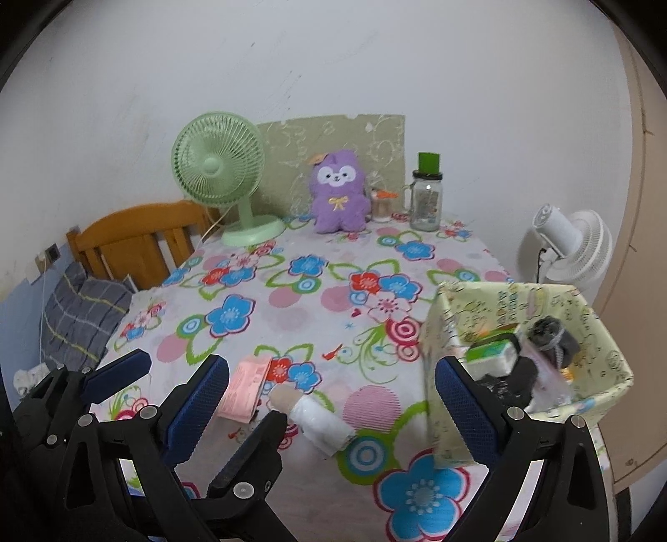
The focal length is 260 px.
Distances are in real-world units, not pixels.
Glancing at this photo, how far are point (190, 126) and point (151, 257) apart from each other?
23.88 inches

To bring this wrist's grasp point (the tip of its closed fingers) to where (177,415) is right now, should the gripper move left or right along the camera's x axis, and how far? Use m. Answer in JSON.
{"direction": "left", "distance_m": 0.051}

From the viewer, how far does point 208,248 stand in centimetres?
59.5

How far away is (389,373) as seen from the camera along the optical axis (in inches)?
10.50

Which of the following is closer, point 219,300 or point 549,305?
point 549,305

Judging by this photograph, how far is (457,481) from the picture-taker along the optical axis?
15.4cm

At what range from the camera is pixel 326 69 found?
1.575ft

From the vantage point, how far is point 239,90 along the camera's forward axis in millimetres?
513

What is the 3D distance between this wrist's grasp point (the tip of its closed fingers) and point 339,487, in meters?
0.140

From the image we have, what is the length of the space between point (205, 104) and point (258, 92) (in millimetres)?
165

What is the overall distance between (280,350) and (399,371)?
5.72 inches

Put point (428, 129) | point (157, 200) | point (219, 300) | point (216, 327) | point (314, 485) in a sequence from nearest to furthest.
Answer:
1. point (314, 485)
2. point (216, 327)
3. point (219, 300)
4. point (428, 129)
5. point (157, 200)

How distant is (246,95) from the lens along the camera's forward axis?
1.718ft

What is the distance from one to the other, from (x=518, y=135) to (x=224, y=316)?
0.874m

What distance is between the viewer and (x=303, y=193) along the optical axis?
2.244ft

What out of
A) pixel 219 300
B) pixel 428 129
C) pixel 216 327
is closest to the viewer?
pixel 216 327

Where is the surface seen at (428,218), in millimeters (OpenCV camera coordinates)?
(224, -156, 548)

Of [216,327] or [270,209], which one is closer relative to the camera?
[216,327]

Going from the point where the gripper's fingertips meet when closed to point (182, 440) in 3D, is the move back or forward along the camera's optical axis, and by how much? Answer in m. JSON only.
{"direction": "back", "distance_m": 0.065}

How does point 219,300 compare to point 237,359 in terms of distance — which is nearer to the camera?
point 237,359

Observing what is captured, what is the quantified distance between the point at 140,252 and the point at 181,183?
0.521 meters

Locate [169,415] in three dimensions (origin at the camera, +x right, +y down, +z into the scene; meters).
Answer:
(-0.053, 0.042, 0.064)

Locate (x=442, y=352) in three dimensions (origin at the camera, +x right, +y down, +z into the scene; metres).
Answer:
(0.090, 0.054, 0.190)

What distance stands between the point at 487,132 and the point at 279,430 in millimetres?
795

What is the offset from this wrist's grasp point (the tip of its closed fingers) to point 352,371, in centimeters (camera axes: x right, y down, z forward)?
(2.3, 5.9, 14.5)

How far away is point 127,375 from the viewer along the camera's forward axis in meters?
0.116

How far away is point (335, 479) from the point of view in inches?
6.91
